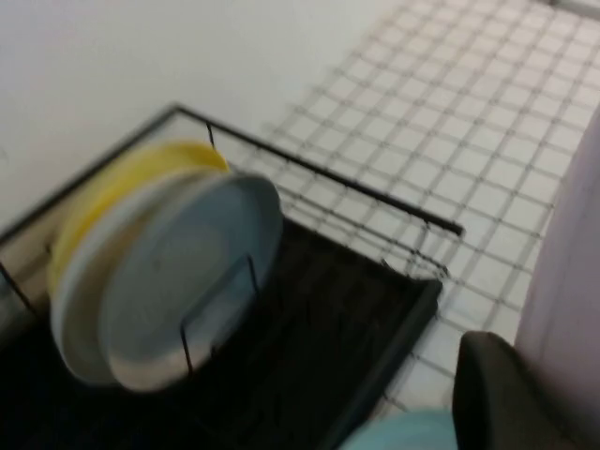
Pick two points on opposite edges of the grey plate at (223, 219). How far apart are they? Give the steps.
True size ≈ 18.1 cm
Edge pixels: (114, 376), (263, 178)
Size in pixels = √((263 - 114)² + (376 - 178)²) = 248 px
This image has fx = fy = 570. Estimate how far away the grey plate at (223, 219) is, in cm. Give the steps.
Depth = focal length · true size / size in pixels = 570 · 18.1 / 248 = 41.6 cm
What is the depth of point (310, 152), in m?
0.674
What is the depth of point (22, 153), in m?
0.431
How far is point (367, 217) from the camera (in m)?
0.606
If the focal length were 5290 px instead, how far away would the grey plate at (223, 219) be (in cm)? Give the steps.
Depth = focal length · true size / size in pixels = 5290 · 18.1 / 248 = 386.1 cm
